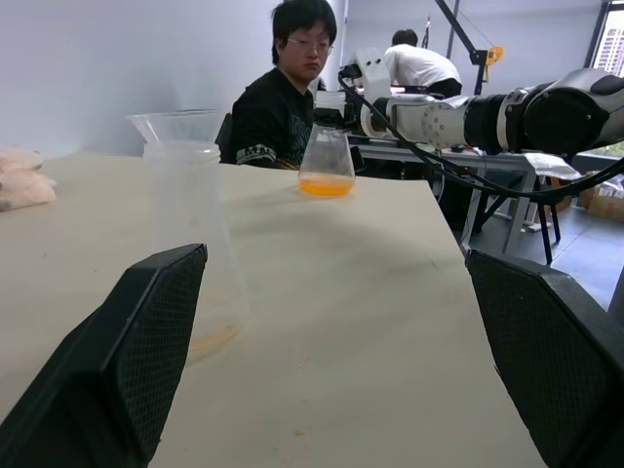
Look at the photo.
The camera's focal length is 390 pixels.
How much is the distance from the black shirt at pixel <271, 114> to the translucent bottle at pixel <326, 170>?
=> Approximately 51.3 cm
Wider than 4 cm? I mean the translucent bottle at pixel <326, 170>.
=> Yes
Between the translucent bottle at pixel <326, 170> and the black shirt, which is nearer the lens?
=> The translucent bottle
